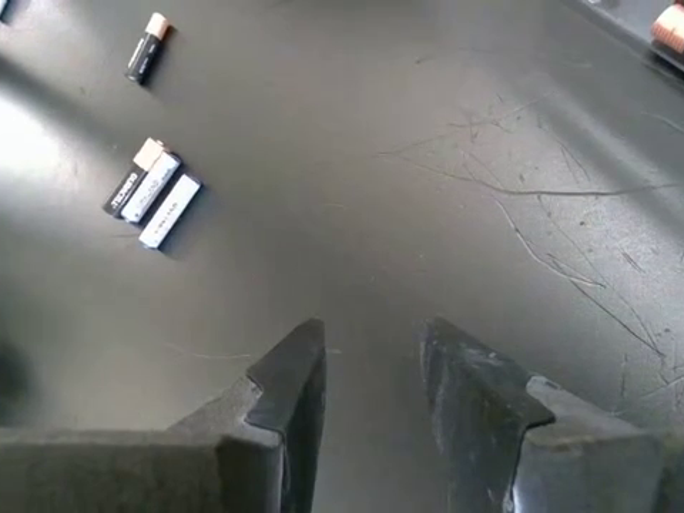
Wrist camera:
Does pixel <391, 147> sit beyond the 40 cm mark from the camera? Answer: No
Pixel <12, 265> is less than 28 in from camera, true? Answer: Yes
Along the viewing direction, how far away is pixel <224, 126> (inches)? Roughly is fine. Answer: That's 10 in.
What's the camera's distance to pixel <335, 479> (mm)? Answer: About 171 mm.
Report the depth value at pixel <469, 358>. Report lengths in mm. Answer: Somewhere near 83 mm.
